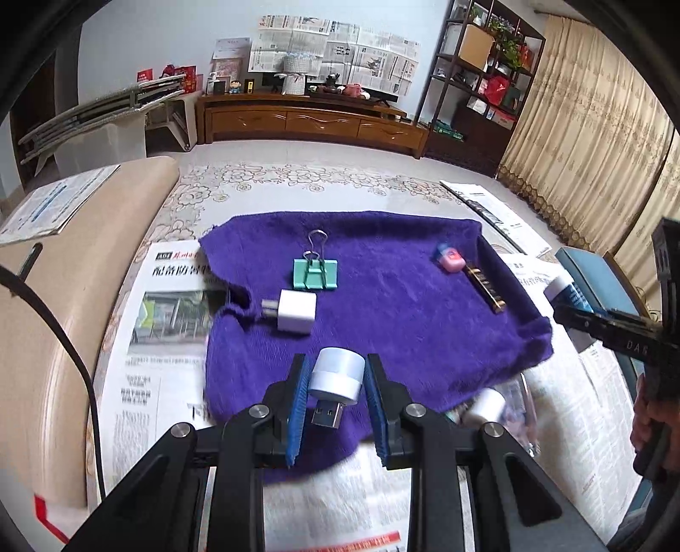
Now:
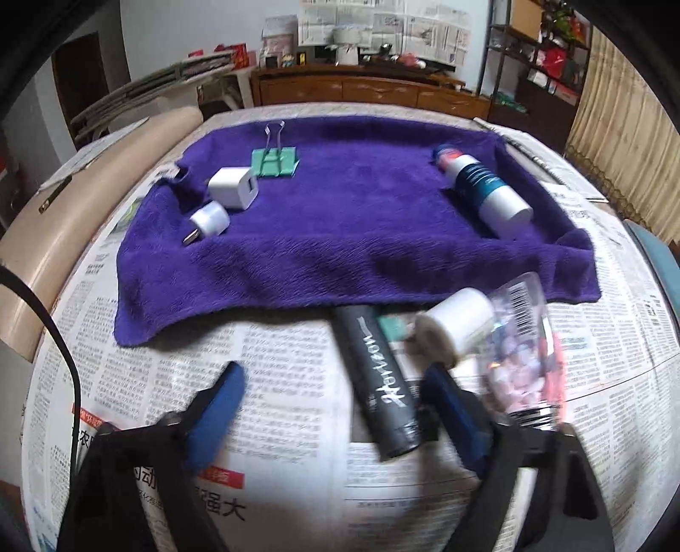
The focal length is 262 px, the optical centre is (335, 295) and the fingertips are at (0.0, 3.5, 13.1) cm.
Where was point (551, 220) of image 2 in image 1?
[521, 307]
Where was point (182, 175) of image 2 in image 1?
[247, 305]
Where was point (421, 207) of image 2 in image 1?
[439, 316]
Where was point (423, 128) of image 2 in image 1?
[419, 222]
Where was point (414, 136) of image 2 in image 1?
[413, 230]
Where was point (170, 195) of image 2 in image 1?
[238, 327]
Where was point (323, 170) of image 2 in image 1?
[356, 279]
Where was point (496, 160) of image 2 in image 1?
[477, 250]
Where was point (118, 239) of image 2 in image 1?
[154, 358]
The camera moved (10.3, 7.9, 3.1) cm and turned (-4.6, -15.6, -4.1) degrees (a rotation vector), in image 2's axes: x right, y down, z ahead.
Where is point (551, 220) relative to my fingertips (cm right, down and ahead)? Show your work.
Match in image 1: (521, 307)
Lens distortion: large, but it mostly cancels out here
Corrected for the turn = (521, 307) rotated by (4.6, 15.6, 4.1) degrees = (656, 306)
Parallax in x = 656 - 551 = 105 px
Pixels from centre = 656 - 335 = 321 px
Depth = (focal length * move right - pixels from centre * move ahead) / parallax = (262 * 10.3 - 321 * 3.1) / 105 = (2698.6 - 995.1) / 105 = 1703.5 / 105 = 16.2 cm
Right of the camera ≈ 18.7 cm
Down from the camera ≈ -6.6 cm
Offset = (right, down, depth) - fingertips = (18.7, -6.6, 16.2) - (0.0, 3.5, 13.1) = (18.7, -10.1, 3.1) cm
Is that point where the fingertips would close? no
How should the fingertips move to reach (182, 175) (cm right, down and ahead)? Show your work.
Match in image 1: (247, 305)
Lens distortion: too large to triangulate
Depth ≈ 16.9 cm
Right of the camera ≈ -12.4 cm
Down from the camera ≈ -9.7 cm
Offset = (right, down, depth) - fingertips = (-12.4, -9.7, 16.9) - (0.0, 3.5, 13.1) = (-12.4, -13.2, 3.8) cm
Is that point where the fingertips would close? no
